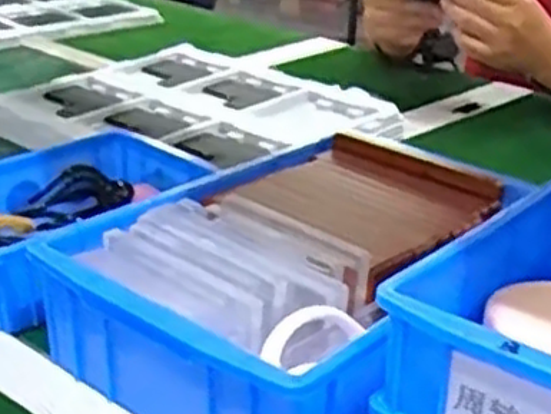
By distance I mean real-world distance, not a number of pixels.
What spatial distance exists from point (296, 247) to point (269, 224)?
3.5cm

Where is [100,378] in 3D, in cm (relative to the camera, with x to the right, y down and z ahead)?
(-10.2, 10.1, 52.8)

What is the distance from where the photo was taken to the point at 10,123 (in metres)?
0.893

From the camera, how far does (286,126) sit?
0.943 meters

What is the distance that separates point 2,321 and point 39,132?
1.127 feet

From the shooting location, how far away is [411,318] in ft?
1.267

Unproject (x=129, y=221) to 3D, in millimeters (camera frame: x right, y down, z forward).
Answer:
(-88, 9, 554)

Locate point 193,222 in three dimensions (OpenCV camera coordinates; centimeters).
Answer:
(-4.9, 1.0, 55.1)

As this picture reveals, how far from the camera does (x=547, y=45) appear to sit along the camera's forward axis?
95.6 cm

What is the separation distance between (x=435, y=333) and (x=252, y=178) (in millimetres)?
271

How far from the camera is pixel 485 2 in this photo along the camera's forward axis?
919 millimetres

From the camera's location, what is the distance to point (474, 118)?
1.016 meters

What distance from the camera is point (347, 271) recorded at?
0.507 meters

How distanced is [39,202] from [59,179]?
0.90 inches

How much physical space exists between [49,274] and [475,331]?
0.803 feet

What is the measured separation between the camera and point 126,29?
1.365m

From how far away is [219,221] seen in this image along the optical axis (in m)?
0.556

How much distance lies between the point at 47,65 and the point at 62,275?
2.797 ft
